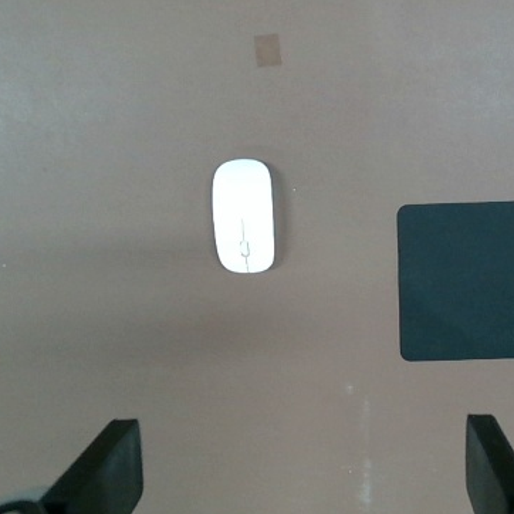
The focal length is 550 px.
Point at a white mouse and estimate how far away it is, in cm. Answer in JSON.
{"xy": [243, 192], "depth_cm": 53.6}
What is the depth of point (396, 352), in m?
0.566
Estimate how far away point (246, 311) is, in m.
0.564
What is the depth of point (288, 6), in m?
0.523
